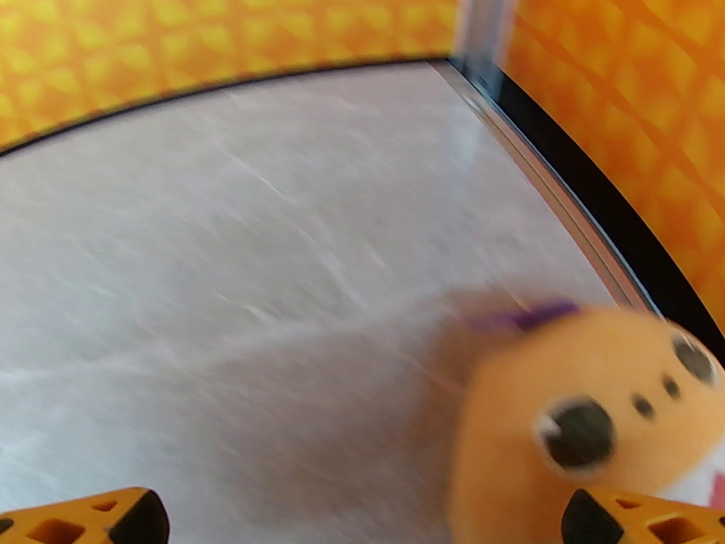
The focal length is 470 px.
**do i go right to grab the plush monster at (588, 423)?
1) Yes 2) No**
1

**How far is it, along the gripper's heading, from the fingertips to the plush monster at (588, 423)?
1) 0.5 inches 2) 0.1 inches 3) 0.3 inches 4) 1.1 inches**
4

